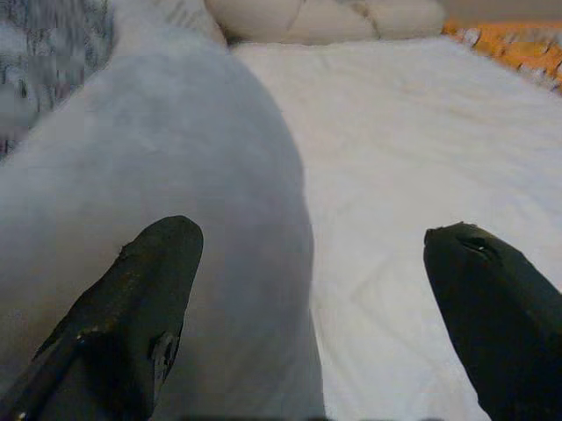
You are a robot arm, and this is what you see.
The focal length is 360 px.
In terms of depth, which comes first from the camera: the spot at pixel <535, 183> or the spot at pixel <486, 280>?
the spot at pixel <486, 280>
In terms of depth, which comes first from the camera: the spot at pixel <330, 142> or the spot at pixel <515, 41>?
the spot at pixel <330, 142>
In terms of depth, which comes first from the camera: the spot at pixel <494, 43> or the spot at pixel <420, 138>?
the spot at pixel <420, 138>
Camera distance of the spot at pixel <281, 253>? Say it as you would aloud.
eight inches
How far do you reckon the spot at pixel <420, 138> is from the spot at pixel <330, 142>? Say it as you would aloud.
six inches
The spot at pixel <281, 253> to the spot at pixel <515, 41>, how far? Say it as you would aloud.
forty-nine inches
